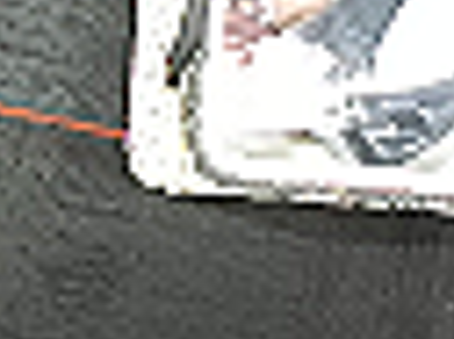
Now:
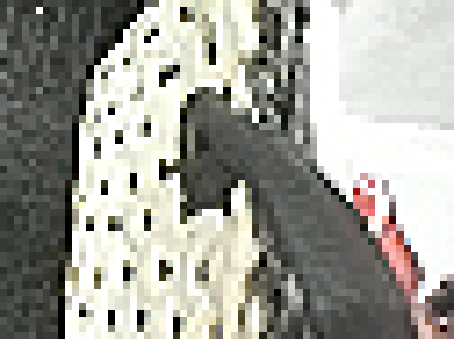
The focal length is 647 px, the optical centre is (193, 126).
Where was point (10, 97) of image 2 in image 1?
out of view
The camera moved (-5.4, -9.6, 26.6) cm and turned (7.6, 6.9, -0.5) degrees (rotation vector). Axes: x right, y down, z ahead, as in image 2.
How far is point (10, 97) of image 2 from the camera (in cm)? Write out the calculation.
Same point in image 1: out of view, so can't triangulate
Estimated depth: about 29.0 cm
